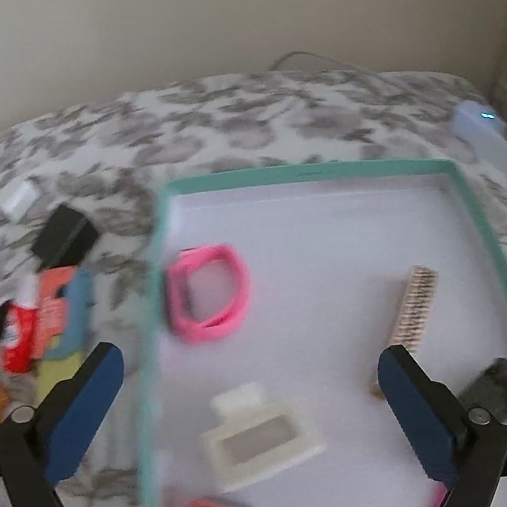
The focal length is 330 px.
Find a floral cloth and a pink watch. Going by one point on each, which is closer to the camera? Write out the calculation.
Floral cloth: at (225, 114), depth ≈ 32.7 cm
Pink watch: at (225, 322), depth ≈ 18.4 cm
Compare the depths: 18.4 < 32.7
Answer: pink watch
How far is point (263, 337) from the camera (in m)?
0.191
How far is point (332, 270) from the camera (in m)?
0.211
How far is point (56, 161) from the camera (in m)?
0.320
